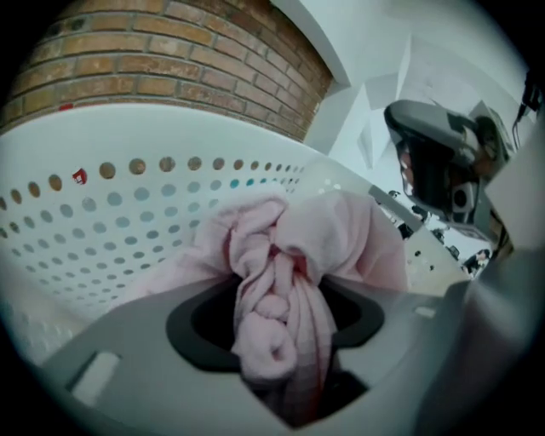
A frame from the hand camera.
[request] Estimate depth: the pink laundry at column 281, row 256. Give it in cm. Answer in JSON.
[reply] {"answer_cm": 10.3}
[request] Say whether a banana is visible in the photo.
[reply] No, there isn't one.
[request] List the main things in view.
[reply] A pink cloth, a white basket with round holes, a brick wall, gray gripper parts and a dark device on the right are in view.
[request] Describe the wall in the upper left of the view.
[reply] It is a brick wall in brown and reddish tones.
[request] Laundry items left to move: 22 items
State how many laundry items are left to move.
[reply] There are 22 items left to move.
